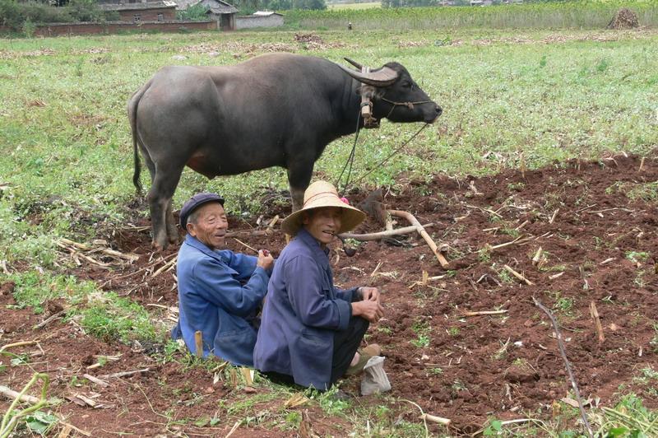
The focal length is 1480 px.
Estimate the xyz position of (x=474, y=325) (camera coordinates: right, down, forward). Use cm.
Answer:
(100, 74, 1022)

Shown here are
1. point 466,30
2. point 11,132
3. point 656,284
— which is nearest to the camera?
point 656,284

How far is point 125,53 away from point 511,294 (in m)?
41.9

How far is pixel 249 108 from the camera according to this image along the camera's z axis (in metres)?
13.8

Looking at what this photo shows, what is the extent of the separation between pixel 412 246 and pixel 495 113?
9.47 meters

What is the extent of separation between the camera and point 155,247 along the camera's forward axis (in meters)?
13.7

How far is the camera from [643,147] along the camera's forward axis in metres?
17.9

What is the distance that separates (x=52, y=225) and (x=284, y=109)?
2468 millimetres

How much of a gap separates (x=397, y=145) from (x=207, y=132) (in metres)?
6.38

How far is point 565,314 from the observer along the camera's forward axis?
10.2m

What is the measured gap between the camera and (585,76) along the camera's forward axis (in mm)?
29062

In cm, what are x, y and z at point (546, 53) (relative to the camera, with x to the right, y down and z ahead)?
(600, -455, 4078)

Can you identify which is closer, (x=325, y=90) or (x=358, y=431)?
(x=358, y=431)

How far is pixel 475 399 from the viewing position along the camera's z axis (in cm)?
841

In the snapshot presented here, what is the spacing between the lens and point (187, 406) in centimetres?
748

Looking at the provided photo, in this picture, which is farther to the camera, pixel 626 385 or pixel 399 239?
pixel 399 239

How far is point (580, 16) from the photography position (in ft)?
257

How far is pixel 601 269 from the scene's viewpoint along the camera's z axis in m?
11.6

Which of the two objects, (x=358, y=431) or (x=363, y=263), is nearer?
(x=358, y=431)

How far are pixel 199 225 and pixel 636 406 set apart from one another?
292cm

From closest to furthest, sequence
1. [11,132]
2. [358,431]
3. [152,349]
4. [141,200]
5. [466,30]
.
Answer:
[358,431]
[152,349]
[141,200]
[11,132]
[466,30]

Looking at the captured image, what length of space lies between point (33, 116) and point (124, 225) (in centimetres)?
955

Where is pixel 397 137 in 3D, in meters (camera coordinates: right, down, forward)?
(0.94, -1.11, 20.22)
